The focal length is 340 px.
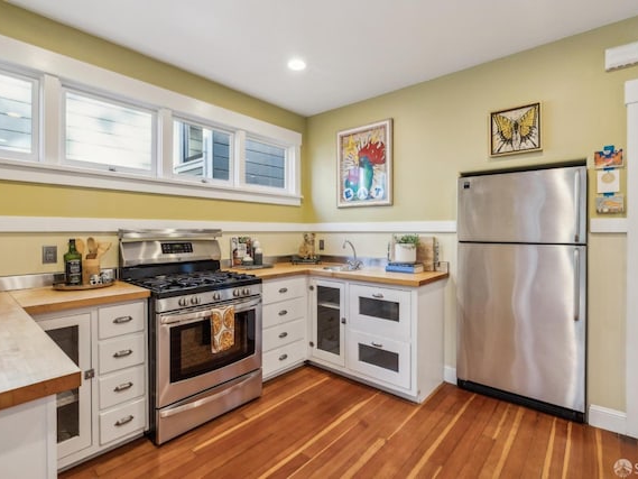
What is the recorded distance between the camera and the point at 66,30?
223 cm

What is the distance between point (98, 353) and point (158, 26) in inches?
79.9

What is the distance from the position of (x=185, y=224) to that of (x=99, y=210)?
61cm

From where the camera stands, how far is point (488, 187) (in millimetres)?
2462

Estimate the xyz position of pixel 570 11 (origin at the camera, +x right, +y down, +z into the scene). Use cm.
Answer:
(151, -137, 198)

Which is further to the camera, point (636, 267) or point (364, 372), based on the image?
point (364, 372)

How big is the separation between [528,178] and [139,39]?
9.34ft

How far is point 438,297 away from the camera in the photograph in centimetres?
269

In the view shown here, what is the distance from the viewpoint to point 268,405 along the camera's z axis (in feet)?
7.97

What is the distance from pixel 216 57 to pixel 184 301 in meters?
1.83

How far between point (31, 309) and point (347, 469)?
1.74 metres

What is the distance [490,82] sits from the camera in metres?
2.57

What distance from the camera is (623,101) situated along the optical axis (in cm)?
202

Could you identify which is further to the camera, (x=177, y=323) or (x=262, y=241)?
(x=262, y=241)

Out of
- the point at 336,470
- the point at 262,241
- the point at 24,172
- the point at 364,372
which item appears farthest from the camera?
the point at 262,241

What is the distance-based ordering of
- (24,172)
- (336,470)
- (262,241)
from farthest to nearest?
(262,241)
(24,172)
(336,470)

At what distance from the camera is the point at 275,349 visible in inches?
111

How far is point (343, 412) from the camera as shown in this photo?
2.32 meters

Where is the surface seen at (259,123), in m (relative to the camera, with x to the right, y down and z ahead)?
(-0.58, -1.14, 3.36)

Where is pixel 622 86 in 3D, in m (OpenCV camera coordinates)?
(1.88, -0.94, 2.02)

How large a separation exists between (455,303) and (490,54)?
1915 mm

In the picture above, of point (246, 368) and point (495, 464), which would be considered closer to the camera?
point (495, 464)

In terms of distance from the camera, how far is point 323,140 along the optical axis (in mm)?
3725
